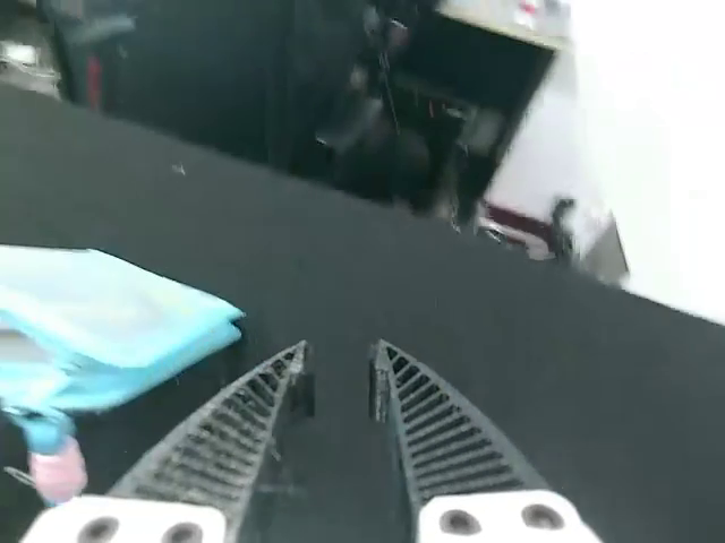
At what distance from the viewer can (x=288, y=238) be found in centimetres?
44.3

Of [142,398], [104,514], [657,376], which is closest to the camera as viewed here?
[104,514]

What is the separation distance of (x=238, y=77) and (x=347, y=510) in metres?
0.642

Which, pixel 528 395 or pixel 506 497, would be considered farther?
pixel 528 395

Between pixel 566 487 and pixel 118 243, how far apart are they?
1.199 ft

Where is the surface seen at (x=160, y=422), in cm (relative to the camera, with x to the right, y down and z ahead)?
(-11.7, 9.3, 30.7)

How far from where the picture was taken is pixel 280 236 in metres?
0.442

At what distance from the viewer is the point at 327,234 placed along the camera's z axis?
45.4cm

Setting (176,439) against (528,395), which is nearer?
(176,439)

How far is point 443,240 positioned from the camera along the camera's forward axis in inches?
18.78

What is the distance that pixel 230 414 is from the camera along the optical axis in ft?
0.323

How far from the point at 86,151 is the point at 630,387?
1.670 ft

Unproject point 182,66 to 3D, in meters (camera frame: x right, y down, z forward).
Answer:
(-0.251, -0.291, 0.744)

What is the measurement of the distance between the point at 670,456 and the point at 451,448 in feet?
1.135

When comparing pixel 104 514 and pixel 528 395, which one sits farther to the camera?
pixel 528 395

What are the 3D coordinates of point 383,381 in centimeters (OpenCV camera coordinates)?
(0.6, 2.6, 11.5)

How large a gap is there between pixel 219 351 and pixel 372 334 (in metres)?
0.111

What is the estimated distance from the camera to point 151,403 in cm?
31.5

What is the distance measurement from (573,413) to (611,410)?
0.104 ft

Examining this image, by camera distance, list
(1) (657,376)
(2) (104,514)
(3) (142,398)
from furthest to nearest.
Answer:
1. (1) (657,376)
2. (3) (142,398)
3. (2) (104,514)

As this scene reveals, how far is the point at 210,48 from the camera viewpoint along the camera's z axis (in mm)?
729

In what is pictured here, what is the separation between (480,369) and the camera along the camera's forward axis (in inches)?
14.89

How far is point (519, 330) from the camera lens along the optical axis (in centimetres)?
41.3
